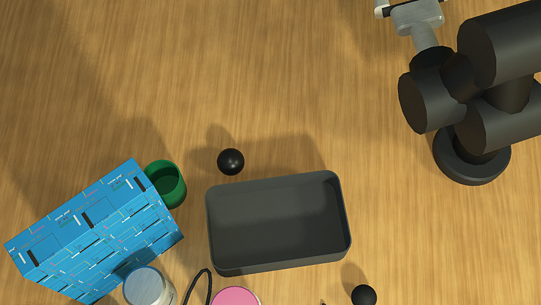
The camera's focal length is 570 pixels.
(1) The bin @ (276, 223) vs the box @ (97, 236): is the first one nearer the camera? Return a boolean.
Solution: False
(2) Pixel (302, 242) or pixel (453, 45), farther from camera?
Solution: Pixel (453, 45)
(3) Checking: how far is pixel (231, 191) from my camera right now?
Solution: 102 cm
(4) I want to know how far the ball @ (230, 161) is from the camera.
Solution: 102 cm
(5) Am I right that pixel (538, 77) is closer to the camera than pixel (20, 241), or not? Return a boolean.
Solution: False
